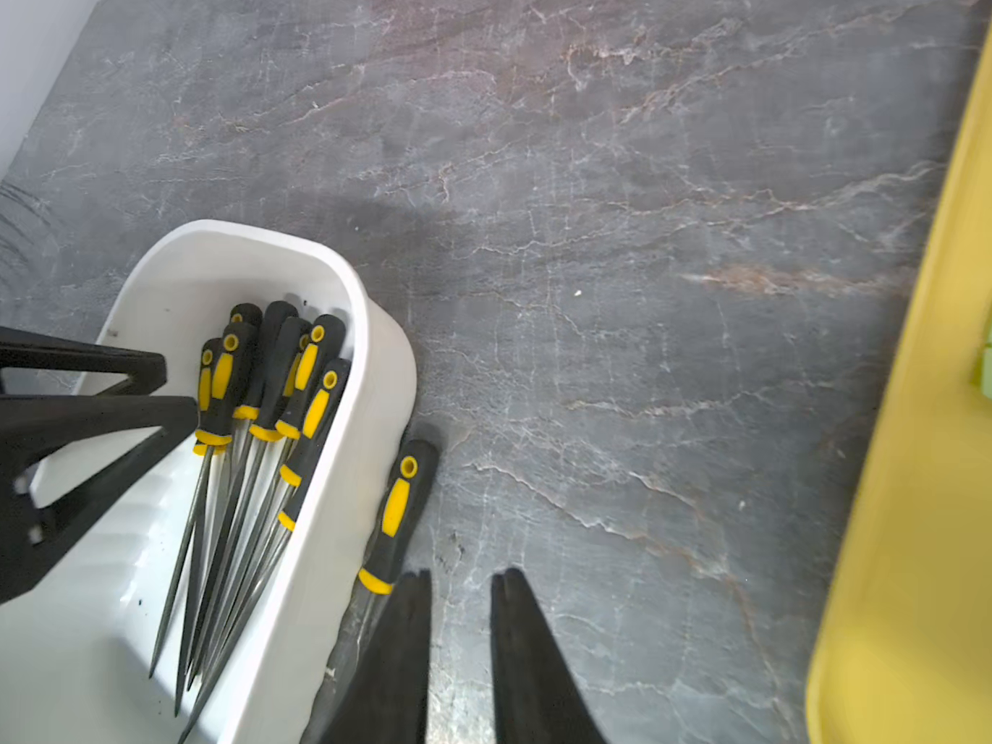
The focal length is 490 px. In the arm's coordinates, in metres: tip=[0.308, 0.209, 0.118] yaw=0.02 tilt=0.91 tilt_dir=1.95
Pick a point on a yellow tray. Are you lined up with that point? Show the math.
Yellow tray: pixel (981, 562)
Going straight down, the gripper lands at: (579, 556)
Error right in the image ≈ 0.117 m
Error up in the image ≈ 0.003 m
Image right, in the arm's axes = (cos(yaw), sin(yaw)) = (cos(0.02), sin(0.02)) = (1.000, 0.020)
Image up, in the arm's axes = (-sin(yaw), cos(yaw)) = (-0.020, 1.000)
Move = error right × image right + error up × image up = 0.117 × (1.000, 0.020) + 0.003 × (-0.020, 1.000) = (0.117, 0.005) m
New position = tip + move = (0.308, 0.209) + (0.117, 0.005) = (0.425, 0.214) m
Length of the move = √(0.117² + 0.005²) = 0.117 m
Lined up (within 0.02 m)? 0.117 ≥ 0.02, so no
